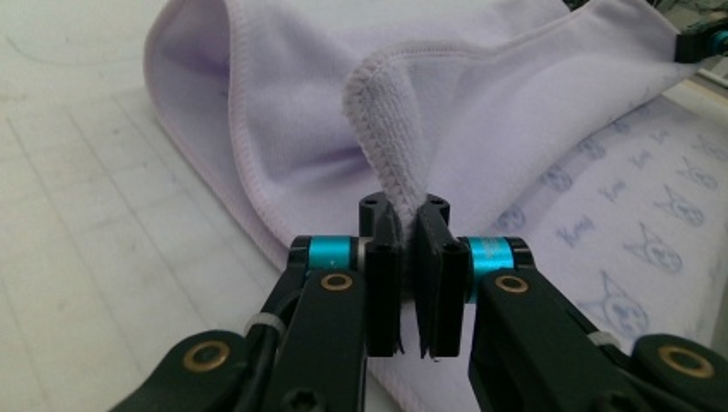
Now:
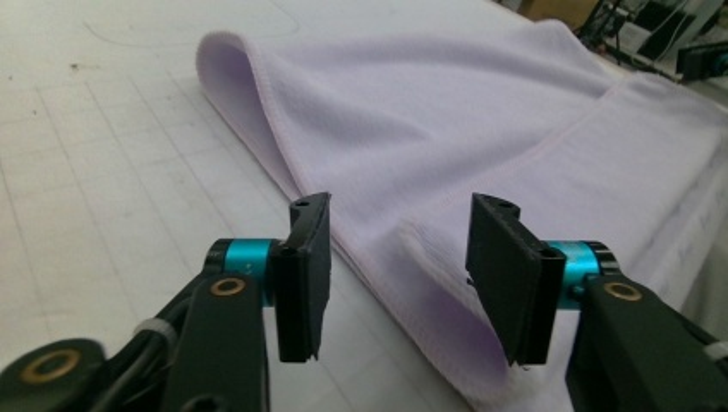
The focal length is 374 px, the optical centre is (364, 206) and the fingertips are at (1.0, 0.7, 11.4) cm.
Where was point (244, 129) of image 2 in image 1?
[209, 167]
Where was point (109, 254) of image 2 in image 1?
[35, 371]
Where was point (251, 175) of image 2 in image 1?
[220, 229]
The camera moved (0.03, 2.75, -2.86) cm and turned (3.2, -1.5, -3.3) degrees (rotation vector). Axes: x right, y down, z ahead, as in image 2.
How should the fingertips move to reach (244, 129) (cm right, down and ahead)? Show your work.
Same point in image 1: (209, 167)
Lens distortion: small
With the camera's turn undone = (209, 167) rotated by (-3.2, 1.5, 3.3) degrees = (223, 180)
Shift in y = 180 - 129 = 51 px
Pixels from centre = 180 - 206 = -26 px
Depth = (focal length * move down - pixels from centre * move ahead) / shift = (374 * 2.75 - (-26) * (-2.86)) / 51 = (1028.5 - 74.36) / 51 = 954.14 / 51 = 18.7 cm
Right of the camera = (x - centre x) * depth / focal length = (244 - 364) * 18.7 / 374 = -6.0 cm
Down from the camera = (y - centre y) * depth / focal length = (129 - 206) * 18.7 / 374 = -3.8 cm
From the fingertips = (right, down, depth) - fingertips = (-6.0, -3.8, 18.7) - (1.0, 0.7, 11.4) = (-7.0, -4.5, 7.3) cm
Between the fingers? no
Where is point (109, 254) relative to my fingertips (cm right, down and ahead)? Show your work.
Same point in image 1: (35, 371)
Lens distortion: small
With the camera's turn undone = (35, 371) rotated by (-3.2, 1.5, 3.3) degrees = (35, 373)
Shift in y = 373 - 254 = 119 px
Pixels from centre = 373 - 206 = 167 px
Depth = (focal length * move down - pixels from centre * move ahead) / shift = (374 * 2.75 - 167 * (-2.86)) / 119 = (1028.5 - (-477.62)) / 119 = 1506.12 / 119 = 12.7 cm
Right of the camera ~ -8.8 cm
Down from the camera ~ 1.7 cm
From the fingertips = (right, down, depth) - fingertips = (-8.8, 1.7, 12.7) - (1.0, 0.7, 11.4) = (-9.8, 1.0, 1.3) cm
Between the fingers? no
